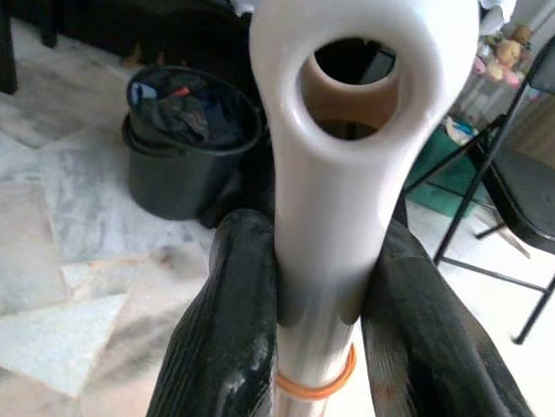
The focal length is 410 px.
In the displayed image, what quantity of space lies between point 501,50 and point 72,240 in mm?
1568

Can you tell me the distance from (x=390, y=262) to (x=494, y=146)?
1.102 metres

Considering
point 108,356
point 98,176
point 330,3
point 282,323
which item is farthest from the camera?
point 98,176

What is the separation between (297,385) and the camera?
0.108 m

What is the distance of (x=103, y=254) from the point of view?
0.909m

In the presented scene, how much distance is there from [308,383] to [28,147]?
1101 mm

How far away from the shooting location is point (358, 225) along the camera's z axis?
0.066 m

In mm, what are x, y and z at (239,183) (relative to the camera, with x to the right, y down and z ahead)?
(-102, -68, 1102)

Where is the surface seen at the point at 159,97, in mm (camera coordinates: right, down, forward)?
(-256, -240, 883)

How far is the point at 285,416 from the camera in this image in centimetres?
12.1

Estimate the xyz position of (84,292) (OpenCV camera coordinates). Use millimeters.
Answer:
(-403, 177, 846)

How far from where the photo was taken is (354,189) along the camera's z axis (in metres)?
0.062

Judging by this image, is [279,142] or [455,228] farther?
[455,228]

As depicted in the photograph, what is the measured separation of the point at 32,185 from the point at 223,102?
0.482 meters

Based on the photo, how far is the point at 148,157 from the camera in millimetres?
855

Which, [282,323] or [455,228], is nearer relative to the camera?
[282,323]

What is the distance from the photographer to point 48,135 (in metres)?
1.040

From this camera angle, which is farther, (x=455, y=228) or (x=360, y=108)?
(x=455, y=228)

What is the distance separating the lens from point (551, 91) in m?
1.003

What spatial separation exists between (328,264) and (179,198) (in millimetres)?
920

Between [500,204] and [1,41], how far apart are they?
1.268 metres

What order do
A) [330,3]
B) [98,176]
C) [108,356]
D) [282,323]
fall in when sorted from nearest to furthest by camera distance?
[330,3] → [282,323] → [108,356] → [98,176]

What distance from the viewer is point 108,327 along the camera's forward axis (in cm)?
82.4
